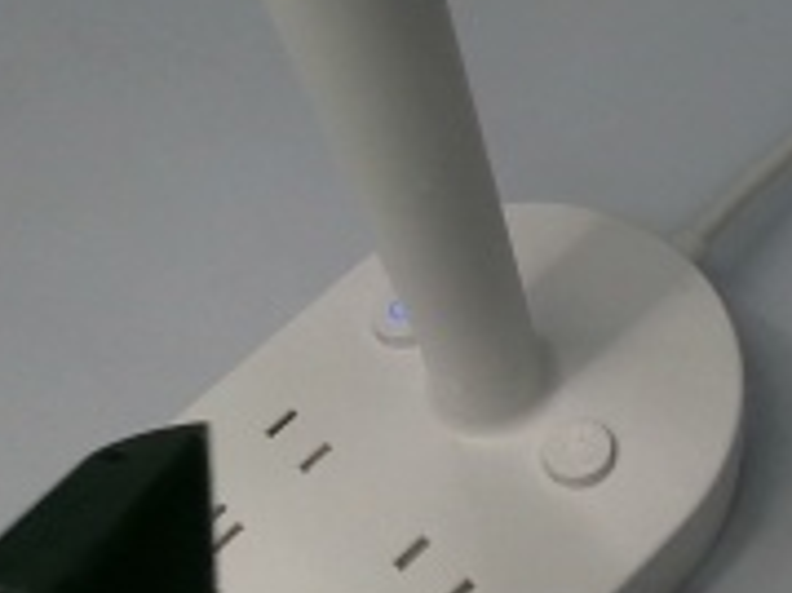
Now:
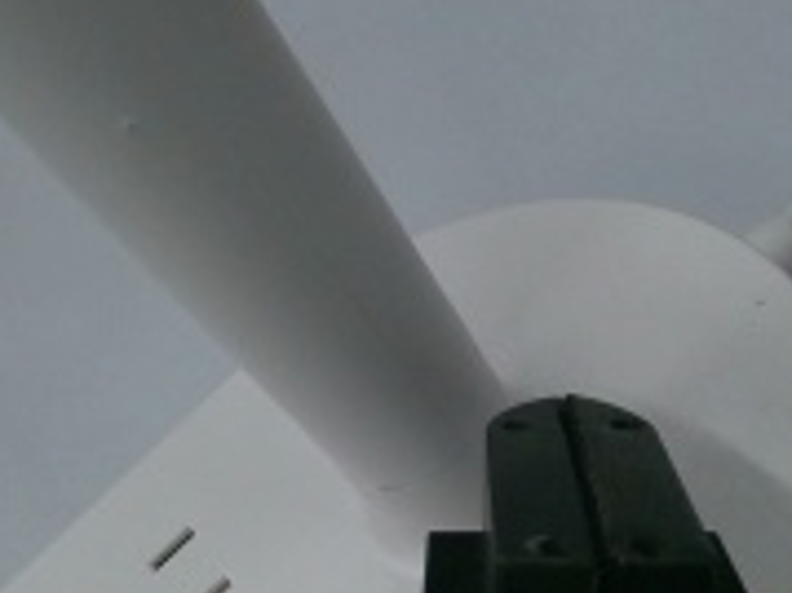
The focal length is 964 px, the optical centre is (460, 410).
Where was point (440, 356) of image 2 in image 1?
[516, 310]
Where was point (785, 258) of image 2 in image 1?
[697, 260]
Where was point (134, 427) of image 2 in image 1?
[187, 333]
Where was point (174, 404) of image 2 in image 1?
[221, 318]
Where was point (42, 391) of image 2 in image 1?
[92, 298]
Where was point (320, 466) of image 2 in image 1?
[392, 372]
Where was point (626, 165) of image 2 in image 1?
[581, 172]
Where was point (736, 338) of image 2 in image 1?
[669, 310]
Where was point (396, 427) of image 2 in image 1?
[485, 350]
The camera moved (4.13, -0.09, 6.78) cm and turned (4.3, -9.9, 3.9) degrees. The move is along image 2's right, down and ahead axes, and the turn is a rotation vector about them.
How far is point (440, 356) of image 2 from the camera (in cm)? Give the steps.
In image 1: (516, 310)
Lens distortion: small
Without the rotation = (516, 310) rotated by (-4.3, 9.9, -3.9) degrees = (681, 372)
Disparity in x = 681 − 440 = 241 px
Pixels from centre = 681 − 460 = 221 px
Depth = (focal length × move right − pixels from centre × move ahead) ÷ disparity = (964 × 4.13 − 221 × 6.78) ÷ 241 = (3981.32 − 1498.38) ÷ 241 = 2482.94 ÷ 241 = 10.3 cm
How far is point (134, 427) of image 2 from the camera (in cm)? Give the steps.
In image 1: (187, 333)
Lens distortion: small
Without the rotation = (187, 333) rotated by (-4.3, 9.9, -3.9) degrees = (359, 419)
Disparity in x = 359 − 134 = 225 px
Pixels from centre = 359 − 460 = -101 px
Depth = (focal length × move right − pixels from centre × move ahead) ÷ disparity = (964 × 4.13 − (-101) × 6.78) ÷ 225 = (3981.32 − (-684.78)) ÷ 225 = 4666.1 ÷ 225 = 20.7 cm
